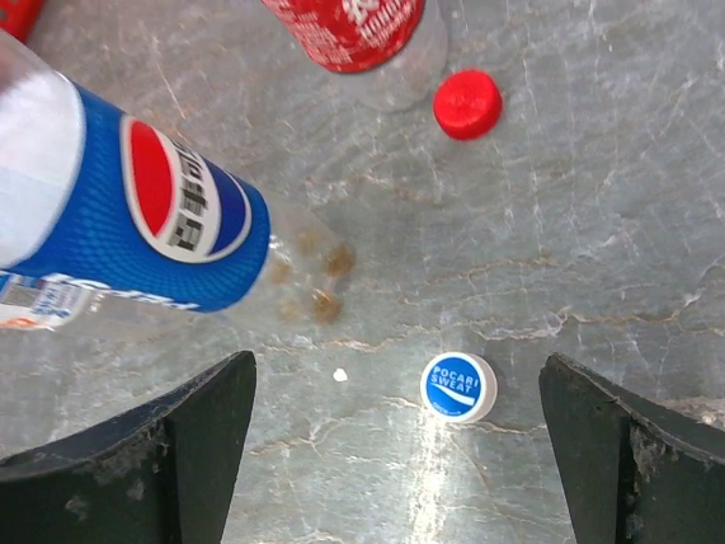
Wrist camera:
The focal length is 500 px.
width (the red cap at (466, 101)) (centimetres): 3.1
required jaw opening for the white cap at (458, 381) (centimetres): 3.2
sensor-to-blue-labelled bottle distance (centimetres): 13.8
